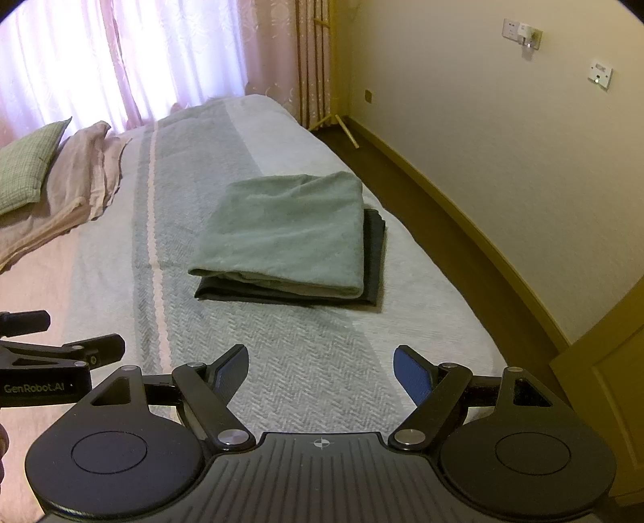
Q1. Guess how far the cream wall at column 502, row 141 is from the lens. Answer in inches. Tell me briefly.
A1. The range from the camera to the cream wall at column 502, row 141 is 40.0 inches.

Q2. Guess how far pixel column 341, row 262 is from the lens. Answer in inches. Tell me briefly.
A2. The range from the camera to pixel column 341, row 262 is 17.9 inches.

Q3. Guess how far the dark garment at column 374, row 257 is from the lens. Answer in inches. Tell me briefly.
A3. The range from the camera to the dark garment at column 374, row 257 is 20.7 inches.

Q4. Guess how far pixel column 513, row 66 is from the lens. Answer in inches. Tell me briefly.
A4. The range from the camera to pixel column 513, row 66 is 30.5 inches.

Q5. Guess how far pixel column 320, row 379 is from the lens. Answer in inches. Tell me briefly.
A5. The range from the camera to pixel column 320, row 379 is 15.9 inches.

